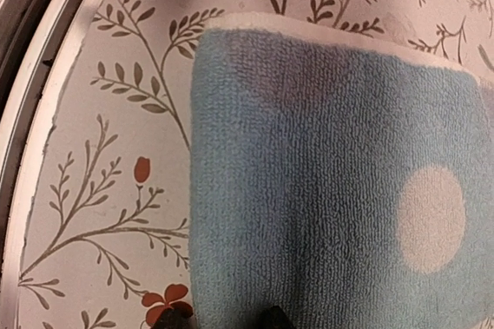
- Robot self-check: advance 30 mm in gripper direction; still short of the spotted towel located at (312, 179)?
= no
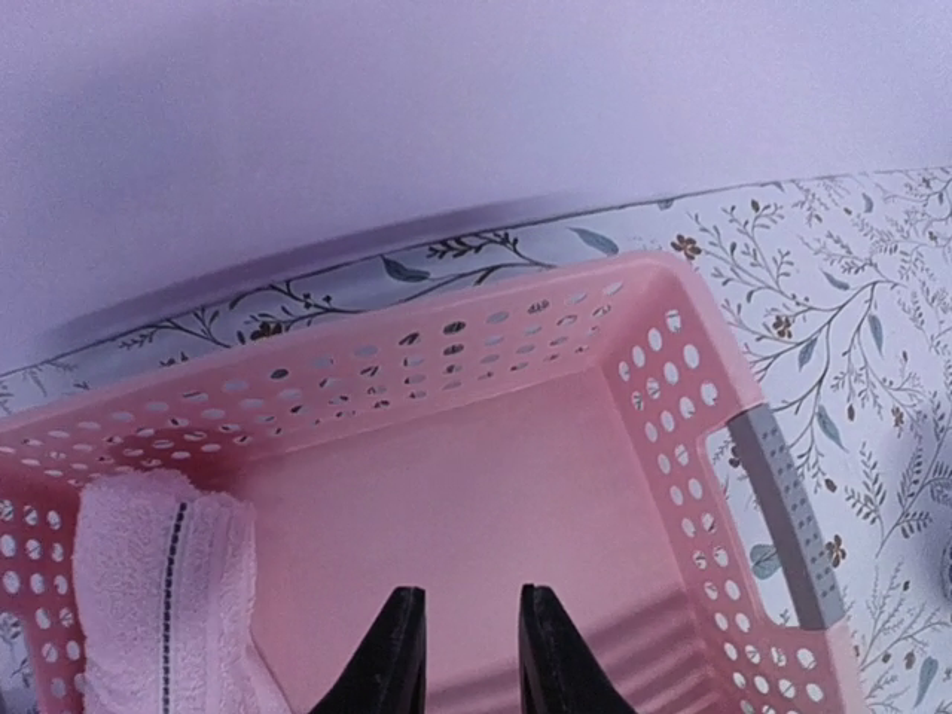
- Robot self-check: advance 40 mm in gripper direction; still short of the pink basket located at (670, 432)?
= yes
